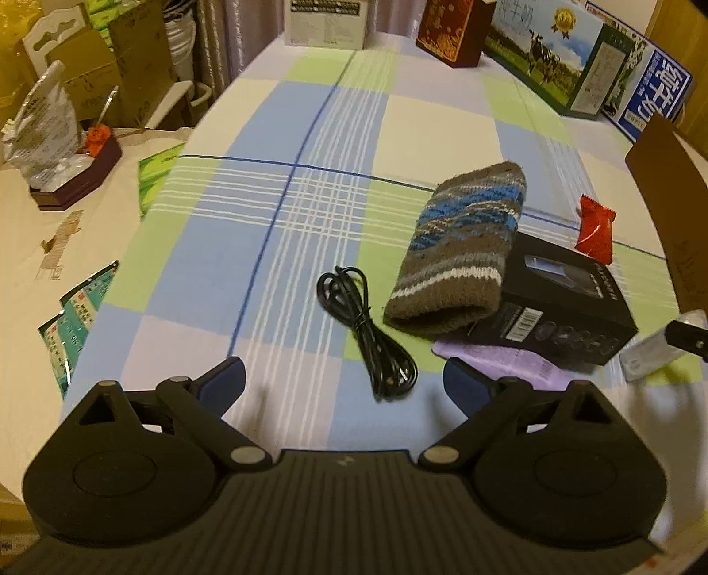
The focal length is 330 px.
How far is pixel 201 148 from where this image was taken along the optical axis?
30.1 centimetres

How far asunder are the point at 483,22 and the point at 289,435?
60.2cm

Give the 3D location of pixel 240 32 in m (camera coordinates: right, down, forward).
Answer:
(-0.467, -1.102, 1.098)

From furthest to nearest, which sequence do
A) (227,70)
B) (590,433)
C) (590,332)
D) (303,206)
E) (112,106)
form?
(227,70), (112,106), (303,206), (590,332), (590,433)

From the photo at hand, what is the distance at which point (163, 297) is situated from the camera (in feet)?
0.71

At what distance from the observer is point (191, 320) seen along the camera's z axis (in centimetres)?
21.0

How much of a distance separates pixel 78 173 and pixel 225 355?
0.76 meters

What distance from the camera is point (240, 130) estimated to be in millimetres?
318

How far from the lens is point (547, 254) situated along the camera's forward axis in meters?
0.20

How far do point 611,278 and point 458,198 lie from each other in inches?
5.63

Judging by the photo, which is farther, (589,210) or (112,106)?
(112,106)

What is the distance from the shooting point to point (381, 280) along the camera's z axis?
0.782 feet

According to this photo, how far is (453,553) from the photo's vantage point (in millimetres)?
35

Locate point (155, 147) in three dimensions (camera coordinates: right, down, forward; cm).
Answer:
(-48.6, -34.0, 68.9)

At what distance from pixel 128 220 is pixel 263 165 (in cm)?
47.0

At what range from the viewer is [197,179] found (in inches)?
10.96

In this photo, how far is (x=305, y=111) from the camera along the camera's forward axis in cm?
34.0

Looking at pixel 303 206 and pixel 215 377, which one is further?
pixel 303 206

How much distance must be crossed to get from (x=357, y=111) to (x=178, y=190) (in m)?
0.22

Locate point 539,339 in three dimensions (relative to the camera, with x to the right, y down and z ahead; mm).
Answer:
(124, 37, 184)

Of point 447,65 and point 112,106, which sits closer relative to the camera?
point 447,65

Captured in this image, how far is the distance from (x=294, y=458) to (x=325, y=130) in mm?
329

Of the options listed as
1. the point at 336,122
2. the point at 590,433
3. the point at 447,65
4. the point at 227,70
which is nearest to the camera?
the point at 590,433
